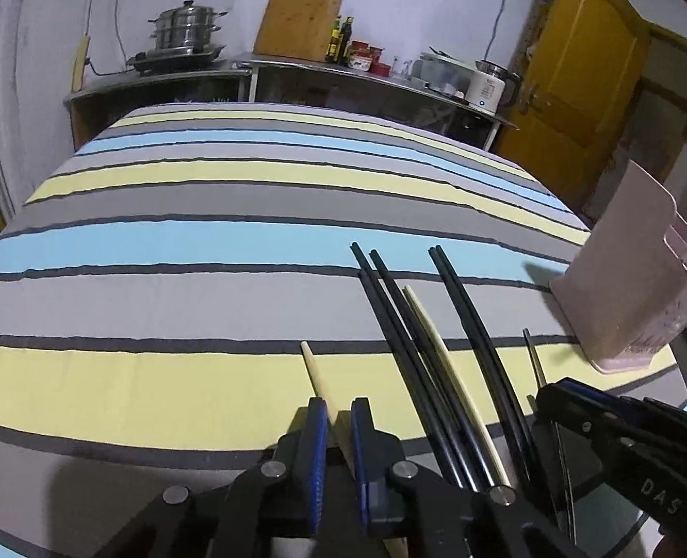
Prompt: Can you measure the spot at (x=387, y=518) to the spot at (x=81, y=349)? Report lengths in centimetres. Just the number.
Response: 15.0

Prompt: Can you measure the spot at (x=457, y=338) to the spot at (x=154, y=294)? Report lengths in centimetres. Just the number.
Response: 16.7

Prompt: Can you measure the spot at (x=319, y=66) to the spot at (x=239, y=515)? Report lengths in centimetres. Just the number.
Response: 123.5

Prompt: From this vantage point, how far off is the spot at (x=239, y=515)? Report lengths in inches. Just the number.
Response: 2.1

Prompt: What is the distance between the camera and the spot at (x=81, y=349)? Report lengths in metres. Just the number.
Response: 0.112

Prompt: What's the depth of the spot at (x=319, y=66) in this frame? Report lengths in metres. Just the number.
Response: 0.964

